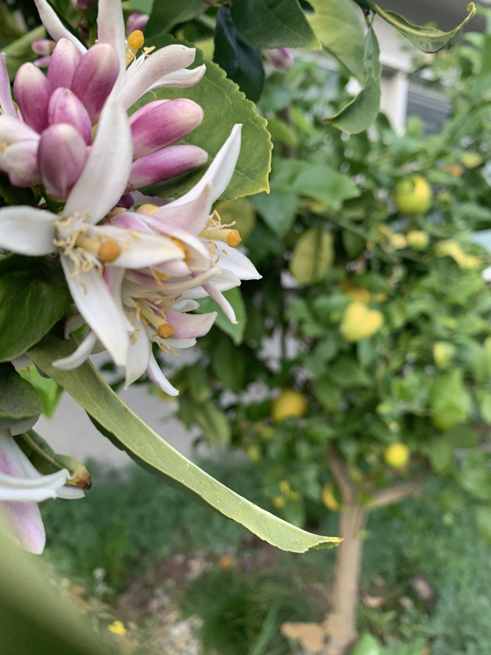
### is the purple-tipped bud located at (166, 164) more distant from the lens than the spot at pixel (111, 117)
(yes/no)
yes

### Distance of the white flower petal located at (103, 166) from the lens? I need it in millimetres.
121 mm

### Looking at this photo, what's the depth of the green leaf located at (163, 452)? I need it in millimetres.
138 mm

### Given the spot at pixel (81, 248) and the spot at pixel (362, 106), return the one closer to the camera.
the spot at pixel (81, 248)

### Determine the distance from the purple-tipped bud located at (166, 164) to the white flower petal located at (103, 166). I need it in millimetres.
23 mm

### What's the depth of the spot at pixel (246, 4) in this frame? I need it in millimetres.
179 mm

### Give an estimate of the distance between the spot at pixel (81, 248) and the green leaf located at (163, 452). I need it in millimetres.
48 mm

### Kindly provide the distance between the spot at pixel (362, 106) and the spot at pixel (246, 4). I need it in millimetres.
47 mm

